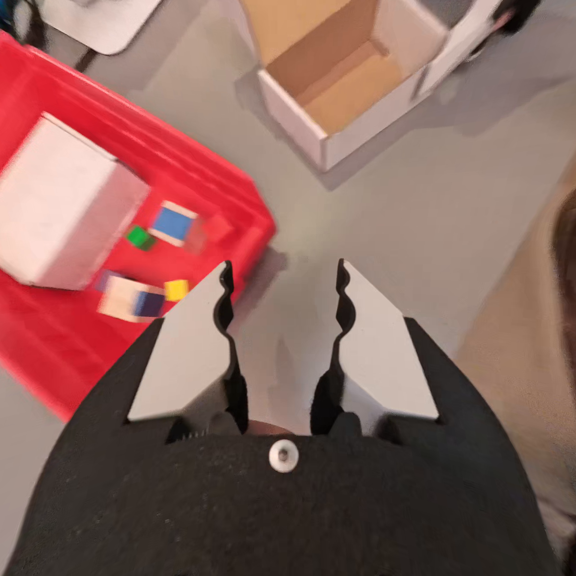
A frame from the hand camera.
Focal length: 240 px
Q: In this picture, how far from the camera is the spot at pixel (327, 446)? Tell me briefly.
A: The range from the camera to the spot at pixel (327, 446) is 5.1 cm.
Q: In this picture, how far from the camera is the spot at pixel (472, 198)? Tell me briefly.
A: The range from the camera to the spot at pixel (472, 198) is 25.3 cm.
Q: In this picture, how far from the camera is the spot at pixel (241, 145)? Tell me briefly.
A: The range from the camera to the spot at pixel (241, 145) is 29.3 cm.
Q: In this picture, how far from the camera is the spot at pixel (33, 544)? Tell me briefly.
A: The range from the camera to the spot at pixel (33, 544) is 4.2 cm.
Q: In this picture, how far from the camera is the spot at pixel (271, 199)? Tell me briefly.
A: The range from the camera to the spot at pixel (271, 199) is 27.9 cm.
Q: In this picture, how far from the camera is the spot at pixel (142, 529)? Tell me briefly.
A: The range from the camera to the spot at pixel (142, 529) is 4.0 cm.
